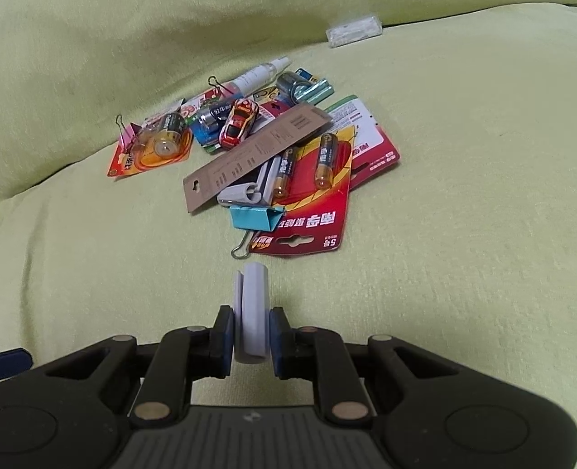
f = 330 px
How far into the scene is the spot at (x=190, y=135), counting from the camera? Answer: around 40.1 centimeters
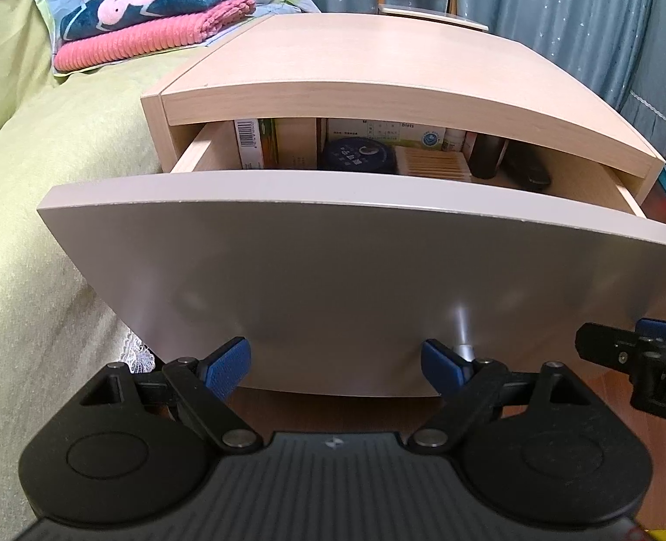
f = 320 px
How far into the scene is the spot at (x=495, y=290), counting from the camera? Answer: around 10.7 centimeters
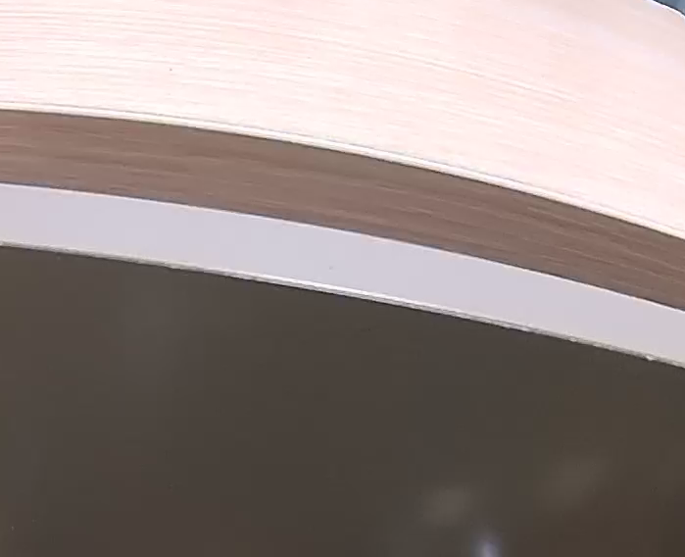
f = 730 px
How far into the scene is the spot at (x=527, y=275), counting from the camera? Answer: around 10.9 centimeters
